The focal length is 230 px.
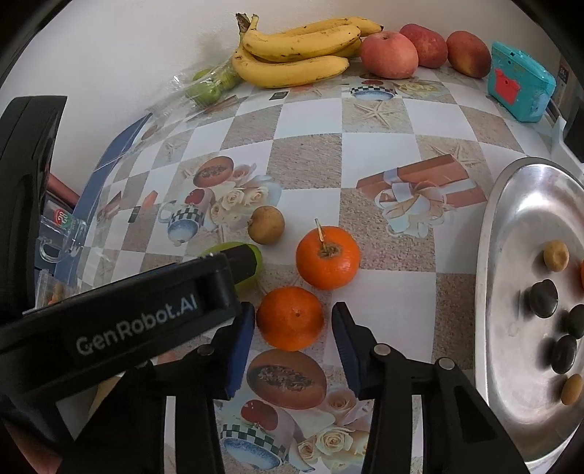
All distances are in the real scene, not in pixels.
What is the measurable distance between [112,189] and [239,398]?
0.395 meters

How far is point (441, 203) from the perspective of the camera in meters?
0.130

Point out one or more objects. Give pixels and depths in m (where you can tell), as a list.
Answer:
- teal plastic box (518, 85)
- small brown round fruit (266, 225): 0.144 m
- short stem (321, 236): 0.114 m
- smaller stemless orange (289, 317): 0.110 m

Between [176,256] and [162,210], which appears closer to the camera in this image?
[176,256]

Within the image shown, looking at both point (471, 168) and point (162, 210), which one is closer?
point (471, 168)

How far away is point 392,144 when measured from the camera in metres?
0.158

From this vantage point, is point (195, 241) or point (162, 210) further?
point (162, 210)

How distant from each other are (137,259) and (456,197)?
0.309m

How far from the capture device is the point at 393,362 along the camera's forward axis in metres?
0.068

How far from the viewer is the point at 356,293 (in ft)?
0.431

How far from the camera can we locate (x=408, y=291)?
0.397ft

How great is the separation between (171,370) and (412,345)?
124 mm

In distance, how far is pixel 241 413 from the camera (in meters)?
0.121

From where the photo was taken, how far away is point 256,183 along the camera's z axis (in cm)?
18.8

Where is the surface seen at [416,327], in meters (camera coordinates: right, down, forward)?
(0.074, 0.046, 0.112)

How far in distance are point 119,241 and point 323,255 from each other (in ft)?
0.915

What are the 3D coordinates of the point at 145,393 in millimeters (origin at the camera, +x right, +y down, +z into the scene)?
(-50, 49, 53)

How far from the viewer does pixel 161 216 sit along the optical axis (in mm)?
218
